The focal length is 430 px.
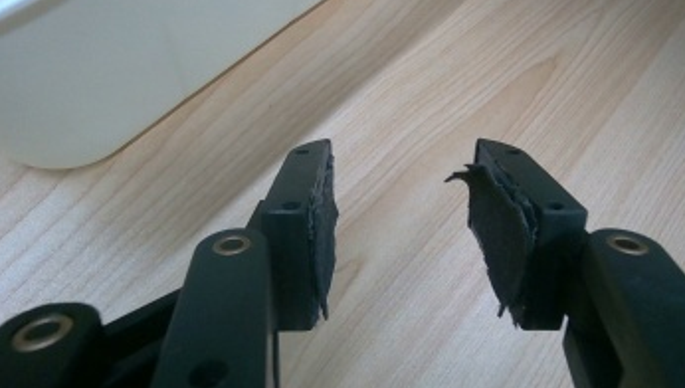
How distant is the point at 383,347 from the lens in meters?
0.149

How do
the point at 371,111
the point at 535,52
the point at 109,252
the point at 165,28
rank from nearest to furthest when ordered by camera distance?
1. the point at 165,28
2. the point at 109,252
3. the point at 371,111
4. the point at 535,52

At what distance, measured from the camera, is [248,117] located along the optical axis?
0.562 ft

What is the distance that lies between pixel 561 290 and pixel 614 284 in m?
0.018

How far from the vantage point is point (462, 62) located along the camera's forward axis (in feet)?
0.640

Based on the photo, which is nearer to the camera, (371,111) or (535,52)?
(371,111)

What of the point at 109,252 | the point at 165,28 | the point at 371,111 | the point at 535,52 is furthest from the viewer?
the point at 535,52

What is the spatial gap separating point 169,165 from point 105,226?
0.096ft

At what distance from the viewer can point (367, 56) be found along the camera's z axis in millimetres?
189

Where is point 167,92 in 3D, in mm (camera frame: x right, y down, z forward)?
(-60, -35, 152)

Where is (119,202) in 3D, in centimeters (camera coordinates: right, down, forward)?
(-7.7, 0.3, 15.4)

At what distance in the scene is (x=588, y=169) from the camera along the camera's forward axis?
0.605ft

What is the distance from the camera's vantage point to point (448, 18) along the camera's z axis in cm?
20.3

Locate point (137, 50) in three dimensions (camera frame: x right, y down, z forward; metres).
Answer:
(-0.058, -0.041, 0.125)

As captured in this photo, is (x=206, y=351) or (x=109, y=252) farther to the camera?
(x=109, y=252)

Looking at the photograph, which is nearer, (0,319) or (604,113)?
(0,319)

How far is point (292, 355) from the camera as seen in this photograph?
0.144m

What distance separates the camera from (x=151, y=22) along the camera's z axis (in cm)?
12.1

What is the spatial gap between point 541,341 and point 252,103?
144 mm

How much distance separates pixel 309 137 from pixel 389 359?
8.8 centimetres

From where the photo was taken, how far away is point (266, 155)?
0.167 meters

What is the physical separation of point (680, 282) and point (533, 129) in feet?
0.449

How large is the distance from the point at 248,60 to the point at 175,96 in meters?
0.037
